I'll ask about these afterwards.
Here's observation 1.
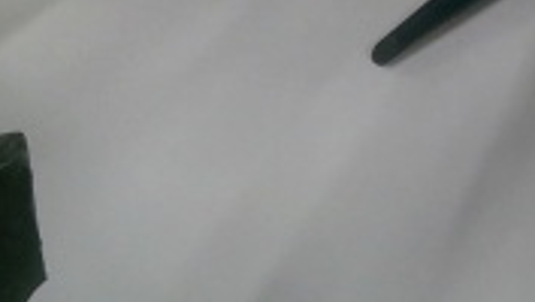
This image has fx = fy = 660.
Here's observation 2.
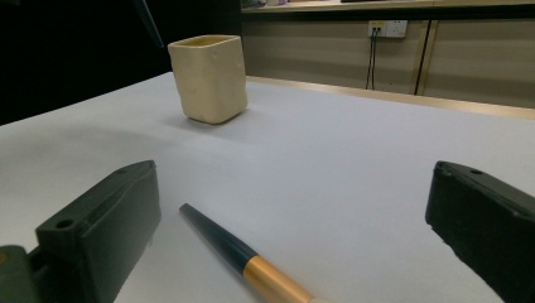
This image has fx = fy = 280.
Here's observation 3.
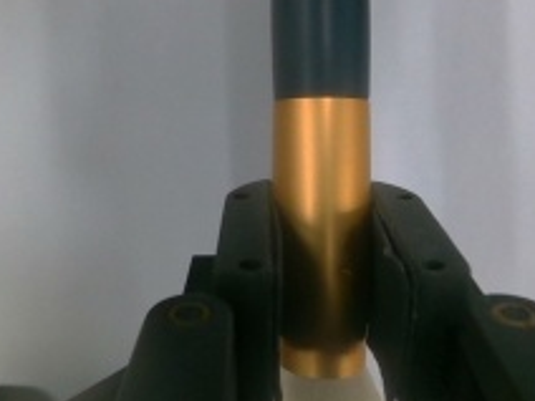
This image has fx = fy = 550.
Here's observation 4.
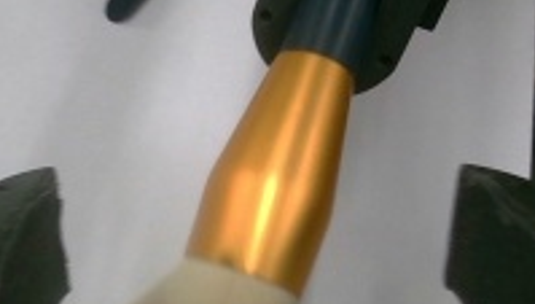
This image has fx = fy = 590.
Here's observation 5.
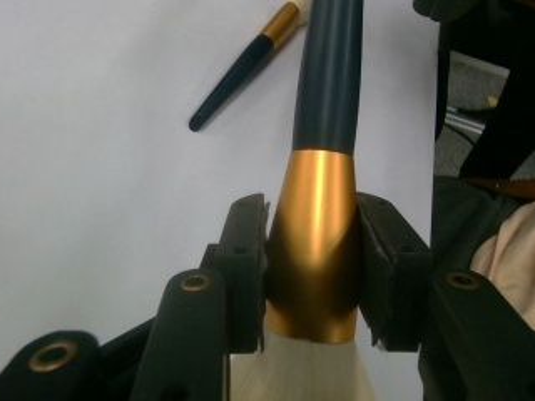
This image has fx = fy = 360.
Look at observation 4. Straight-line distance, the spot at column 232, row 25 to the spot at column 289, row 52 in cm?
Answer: 11.7
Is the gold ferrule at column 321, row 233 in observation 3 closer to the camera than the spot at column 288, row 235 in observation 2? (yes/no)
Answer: yes
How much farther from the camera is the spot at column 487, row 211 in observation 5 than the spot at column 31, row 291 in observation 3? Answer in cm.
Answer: 15.1
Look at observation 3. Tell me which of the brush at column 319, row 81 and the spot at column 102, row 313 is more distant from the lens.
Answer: spot at column 102, row 313
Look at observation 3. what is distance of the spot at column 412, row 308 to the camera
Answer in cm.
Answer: 6.9
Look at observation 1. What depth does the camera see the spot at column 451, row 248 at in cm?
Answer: 21.0
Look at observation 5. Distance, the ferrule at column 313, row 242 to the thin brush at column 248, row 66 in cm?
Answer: 21.9
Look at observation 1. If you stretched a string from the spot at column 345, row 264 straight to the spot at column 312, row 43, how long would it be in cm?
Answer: 9.7
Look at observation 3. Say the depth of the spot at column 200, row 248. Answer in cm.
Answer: 17.0
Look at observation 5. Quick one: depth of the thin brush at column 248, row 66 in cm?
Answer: 26.5
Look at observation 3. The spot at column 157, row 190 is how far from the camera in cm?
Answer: 17.0
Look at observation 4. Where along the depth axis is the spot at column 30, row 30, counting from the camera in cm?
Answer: 20.3
